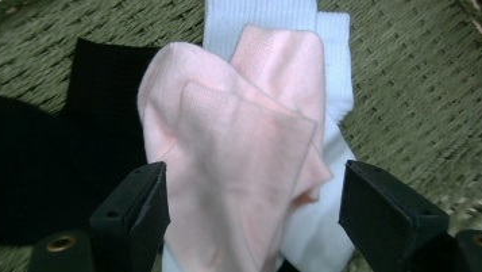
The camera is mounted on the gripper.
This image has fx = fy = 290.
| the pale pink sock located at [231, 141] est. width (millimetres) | 75 |
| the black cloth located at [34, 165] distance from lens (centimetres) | 15.6 |
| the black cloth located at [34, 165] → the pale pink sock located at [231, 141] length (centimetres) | 11.0 |
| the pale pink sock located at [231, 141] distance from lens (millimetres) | 126 |
